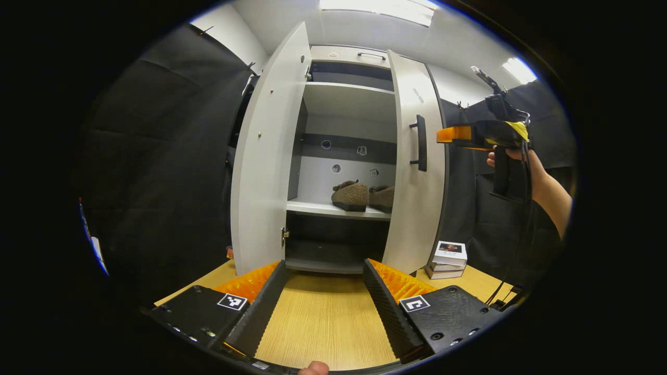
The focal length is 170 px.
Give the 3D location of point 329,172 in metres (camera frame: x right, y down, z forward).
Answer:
(-0.014, -0.078, 0.707)

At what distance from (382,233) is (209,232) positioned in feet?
2.90

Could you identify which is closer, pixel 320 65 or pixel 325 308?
pixel 325 308

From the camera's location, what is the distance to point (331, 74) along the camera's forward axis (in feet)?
1.74

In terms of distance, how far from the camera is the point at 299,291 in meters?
0.42

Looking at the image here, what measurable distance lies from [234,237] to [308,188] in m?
0.54

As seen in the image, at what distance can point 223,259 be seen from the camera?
2.518 feet

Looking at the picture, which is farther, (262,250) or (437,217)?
(437,217)

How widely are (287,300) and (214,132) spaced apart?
3.071 feet

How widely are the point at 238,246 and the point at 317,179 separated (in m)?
0.55

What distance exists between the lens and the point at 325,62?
445 millimetres

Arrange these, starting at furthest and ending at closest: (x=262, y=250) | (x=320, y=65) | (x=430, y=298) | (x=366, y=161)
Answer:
(x=366, y=161) > (x=320, y=65) > (x=262, y=250) > (x=430, y=298)

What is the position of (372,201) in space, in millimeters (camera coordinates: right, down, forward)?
(127, 49, 517)

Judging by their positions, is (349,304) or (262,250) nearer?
(262,250)

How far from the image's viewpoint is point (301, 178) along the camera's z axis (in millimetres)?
711

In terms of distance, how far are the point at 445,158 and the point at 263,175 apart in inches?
19.12

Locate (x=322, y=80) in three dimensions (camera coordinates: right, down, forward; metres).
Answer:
(-0.044, -0.533, 0.582)

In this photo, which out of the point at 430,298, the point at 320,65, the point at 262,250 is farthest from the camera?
the point at 320,65

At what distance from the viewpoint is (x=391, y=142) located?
692mm

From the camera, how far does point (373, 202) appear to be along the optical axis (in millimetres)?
503

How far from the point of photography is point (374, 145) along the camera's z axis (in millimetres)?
694

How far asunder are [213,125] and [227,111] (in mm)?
158

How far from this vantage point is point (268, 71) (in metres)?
0.18
